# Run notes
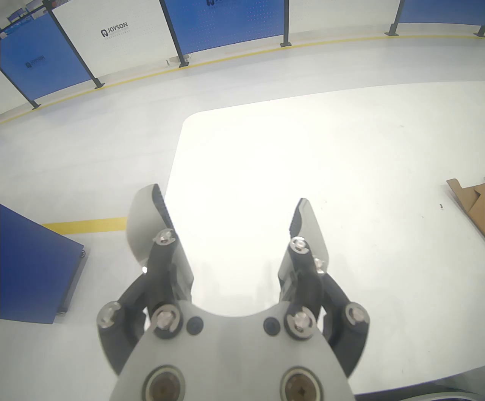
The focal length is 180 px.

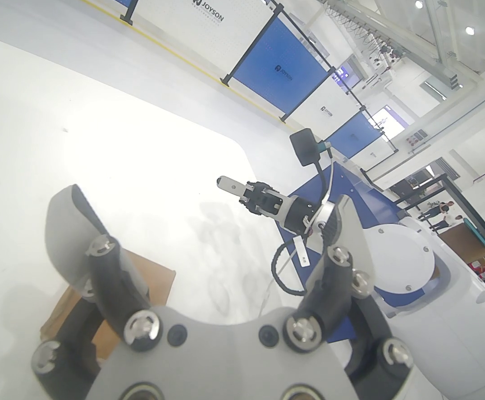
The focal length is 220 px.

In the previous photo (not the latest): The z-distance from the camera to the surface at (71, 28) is 2.13 metres.
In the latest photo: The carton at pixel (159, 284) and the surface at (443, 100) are 6.91 metres apart.
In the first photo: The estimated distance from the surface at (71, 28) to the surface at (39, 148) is 1.68 metres.
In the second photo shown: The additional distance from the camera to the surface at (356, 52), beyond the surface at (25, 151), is 4.98 metres.
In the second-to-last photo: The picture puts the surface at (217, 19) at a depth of 2.21 metres.
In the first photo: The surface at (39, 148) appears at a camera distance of 2.07 metres.
